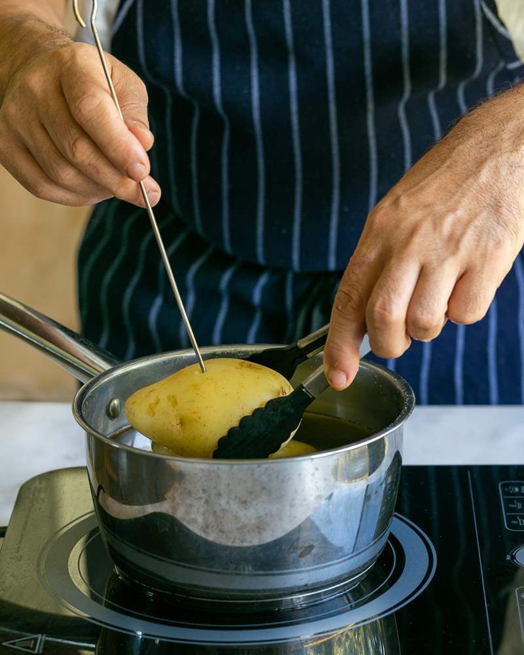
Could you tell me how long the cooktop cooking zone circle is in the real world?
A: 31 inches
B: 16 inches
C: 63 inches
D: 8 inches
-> D
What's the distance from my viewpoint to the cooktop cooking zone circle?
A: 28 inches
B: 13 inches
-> A
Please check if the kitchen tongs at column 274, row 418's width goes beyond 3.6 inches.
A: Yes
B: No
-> B
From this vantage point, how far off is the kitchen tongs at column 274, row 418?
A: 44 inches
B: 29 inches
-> B
